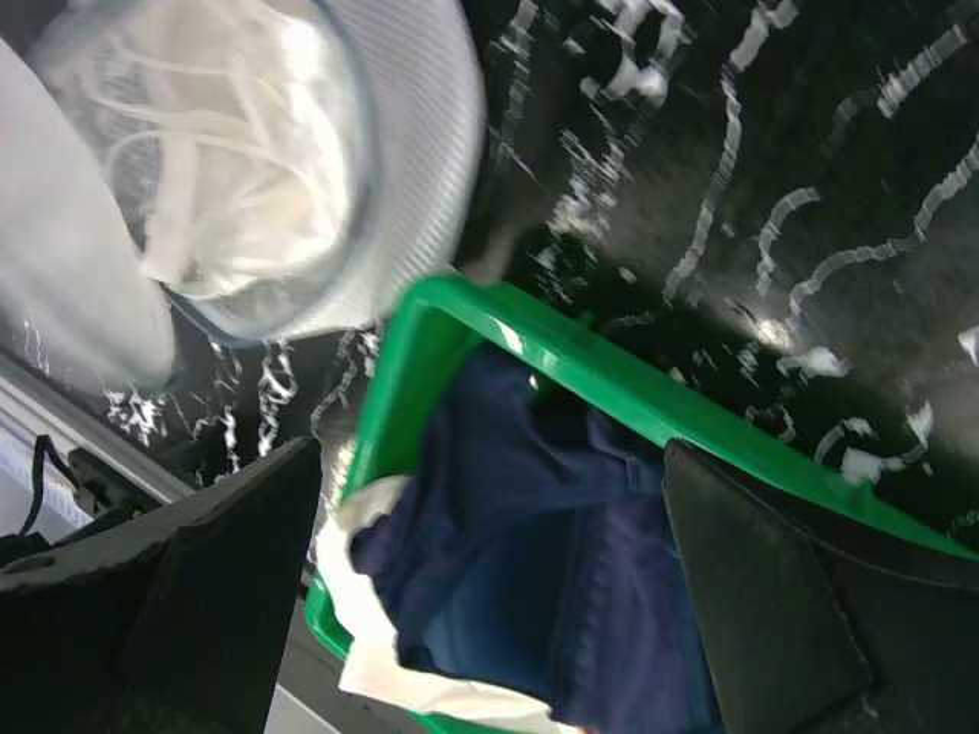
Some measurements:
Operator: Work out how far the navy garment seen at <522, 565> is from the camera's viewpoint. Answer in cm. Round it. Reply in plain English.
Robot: The depth of the navy garment seen at <522, 565> is 26 centimeters.
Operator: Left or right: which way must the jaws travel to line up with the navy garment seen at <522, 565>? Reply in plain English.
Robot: Horizontally, the navy garment seen at <522, 565> is offset from the gripper to the right.
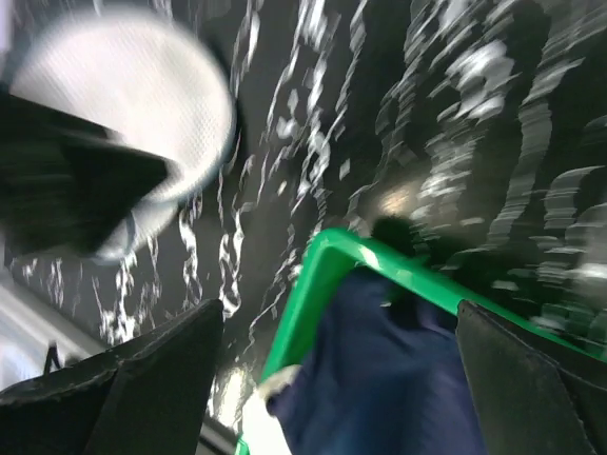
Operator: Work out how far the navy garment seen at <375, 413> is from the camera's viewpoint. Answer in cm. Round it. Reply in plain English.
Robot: The depth of the navy garment seen at <375, 413> is 27 centimeters.
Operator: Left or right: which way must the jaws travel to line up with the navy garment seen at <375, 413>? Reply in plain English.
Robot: Horizontally, the navy garment seen at <375, 413> is offset from the gripper to the right.
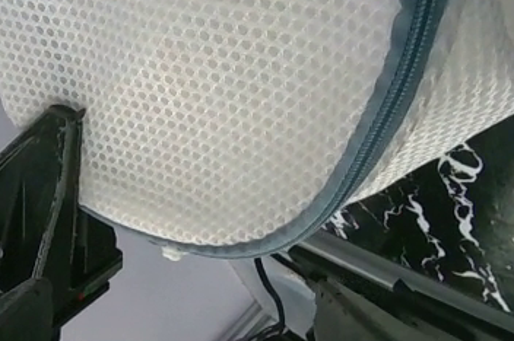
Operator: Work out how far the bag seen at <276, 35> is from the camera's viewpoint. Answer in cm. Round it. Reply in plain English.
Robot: The depth of the bag seen at <276, 35> is 16 centimeters.
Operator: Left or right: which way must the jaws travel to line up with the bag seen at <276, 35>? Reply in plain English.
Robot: Horizontally, the bag seen at <276, 35> is offset from the gripper to the right.
